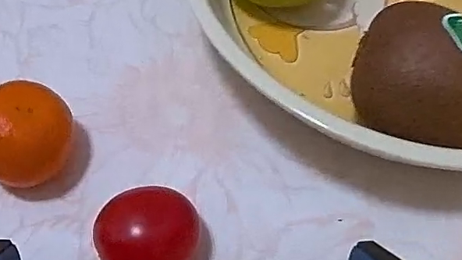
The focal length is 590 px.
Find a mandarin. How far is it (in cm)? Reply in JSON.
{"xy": [21, 134], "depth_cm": 18.8}
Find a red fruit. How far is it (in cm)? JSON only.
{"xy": [147, 236], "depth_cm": 17.0}
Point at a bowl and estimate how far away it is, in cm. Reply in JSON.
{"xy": [406, 150], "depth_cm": 16.4}
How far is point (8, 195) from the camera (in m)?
0.206
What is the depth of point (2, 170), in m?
0.192
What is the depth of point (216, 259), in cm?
18.7
